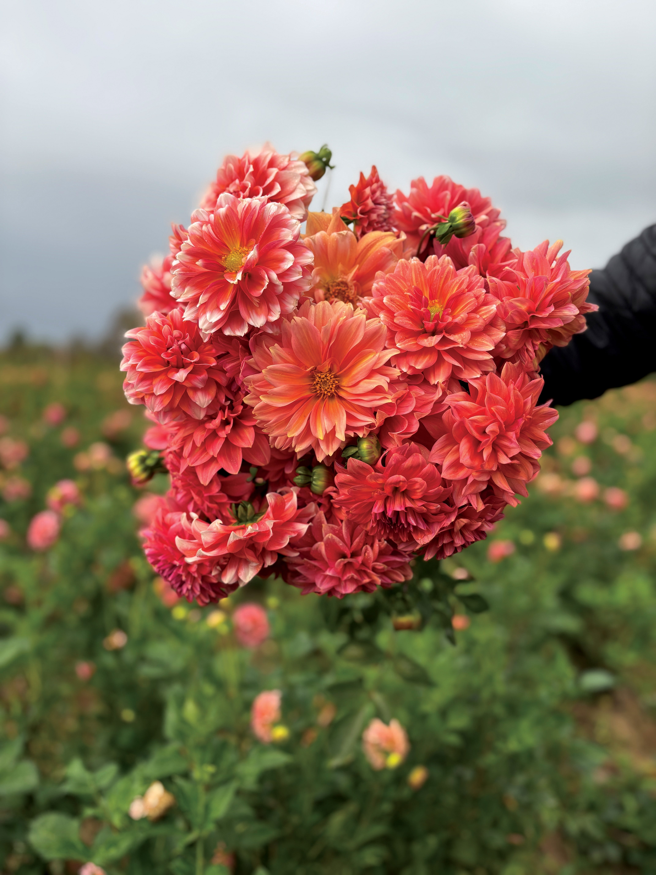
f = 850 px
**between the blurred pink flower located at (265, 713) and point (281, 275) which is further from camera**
The blurred pink flower located at (265, 713)

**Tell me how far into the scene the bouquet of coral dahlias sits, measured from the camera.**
72.0 centimetres

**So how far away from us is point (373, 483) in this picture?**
69.4 centimetres

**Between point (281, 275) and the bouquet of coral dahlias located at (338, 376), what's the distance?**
9.7 centimetres

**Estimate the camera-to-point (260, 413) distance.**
70.3 centimetres

